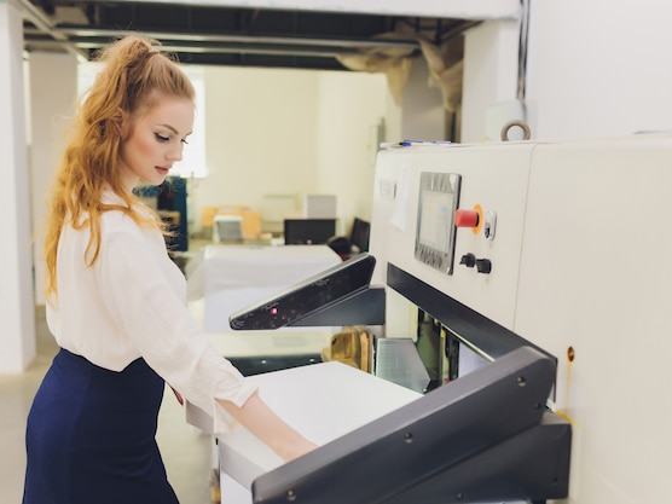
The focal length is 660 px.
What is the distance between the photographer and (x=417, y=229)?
1.50 meters

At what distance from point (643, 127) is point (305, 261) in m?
1.59

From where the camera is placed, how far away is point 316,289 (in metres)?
1.61

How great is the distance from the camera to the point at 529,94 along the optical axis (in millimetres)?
3525

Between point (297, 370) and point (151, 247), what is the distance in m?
0.44

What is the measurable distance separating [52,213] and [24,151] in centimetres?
309

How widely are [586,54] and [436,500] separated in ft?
8.90

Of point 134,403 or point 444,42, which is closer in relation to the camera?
point 134,403

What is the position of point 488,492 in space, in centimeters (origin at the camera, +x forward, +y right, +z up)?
(85, 20, -31)

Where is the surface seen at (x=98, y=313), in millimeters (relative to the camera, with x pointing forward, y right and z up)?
(1104, -397, -103)

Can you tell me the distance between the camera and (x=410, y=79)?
18.7 feet

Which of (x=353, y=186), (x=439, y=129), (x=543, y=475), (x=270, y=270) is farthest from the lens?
(x=353, y=186)

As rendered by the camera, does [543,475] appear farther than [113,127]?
No

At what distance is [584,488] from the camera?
0.84 metres

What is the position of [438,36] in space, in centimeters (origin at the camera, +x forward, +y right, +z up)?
(479, 74, 156)

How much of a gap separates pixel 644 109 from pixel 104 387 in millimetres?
2361

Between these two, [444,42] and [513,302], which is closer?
[513,302]

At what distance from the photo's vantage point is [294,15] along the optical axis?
16.1ft

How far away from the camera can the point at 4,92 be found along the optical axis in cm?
369

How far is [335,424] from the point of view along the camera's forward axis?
110cm

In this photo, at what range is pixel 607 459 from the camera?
2.60 feet

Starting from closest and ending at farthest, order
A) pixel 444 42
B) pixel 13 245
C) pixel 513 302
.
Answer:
1. pixel 513 302
2. pixel 13 245
3. pixel 444 42

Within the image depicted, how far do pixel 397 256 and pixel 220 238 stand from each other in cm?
557
